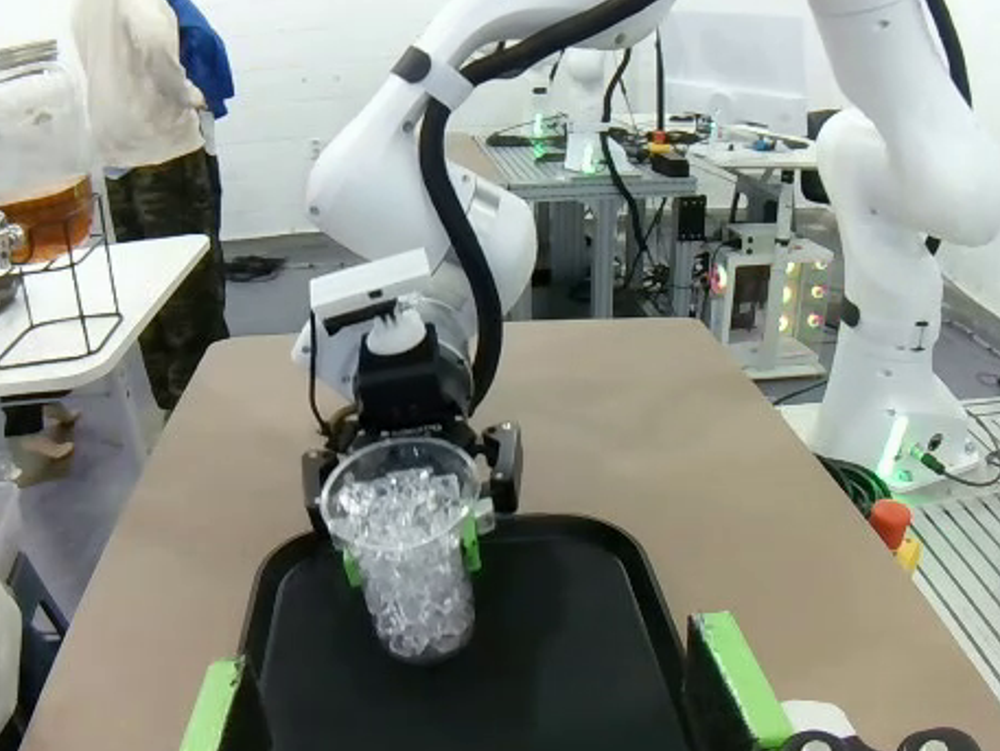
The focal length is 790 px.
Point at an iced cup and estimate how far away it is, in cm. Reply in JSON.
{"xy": [399, 504], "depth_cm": 42.6}
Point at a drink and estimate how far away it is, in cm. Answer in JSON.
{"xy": [53, 215], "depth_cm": 77.7}
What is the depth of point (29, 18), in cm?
328.8
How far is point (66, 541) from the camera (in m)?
1.928
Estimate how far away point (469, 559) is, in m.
0.435
